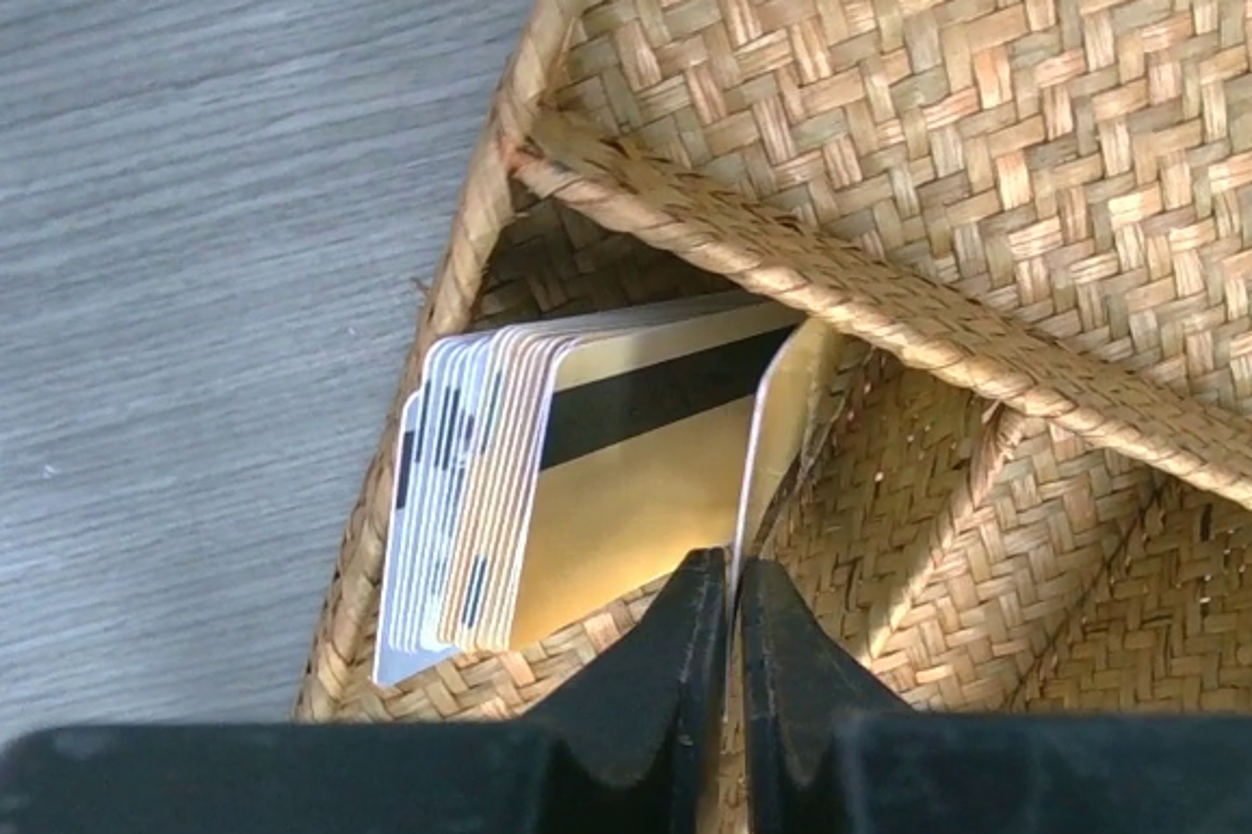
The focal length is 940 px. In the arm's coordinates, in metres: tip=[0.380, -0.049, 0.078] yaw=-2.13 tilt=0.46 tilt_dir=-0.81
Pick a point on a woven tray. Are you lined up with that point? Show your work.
Woven tray: pixel (1207, 191)
Spot straight below the gripper: (714, 518)
Offset right in the picture ≈ 0.109 m
Offset up in the picture ≈ 0.048 m
Picture right, in the arm's axes = (cos(yaw), sin(yaw)) = (cos(-2.13), sin(-2.13)) = (-0.531, -0.848)
Picture up, in the arm's axes = (-sin(yaw), cos(yaw)) = (0.848, -0.531)
Move = offset right * picture right + offset up * picture up = 0.109 * (-0.531, -0.848) + 0.048 * (0.848, -0.531) = (-0.017, -0.118) m
Target = tip + move = (0.380, -0.049) + (-0.017, -0.118) = (0.363, -0.167) m
Length of the move = sqrt((-0.017)^2 + (-0.118)^2) = 0.119 m
Lined up (within 0.02 m)? 0.119 >= 0.02, so no
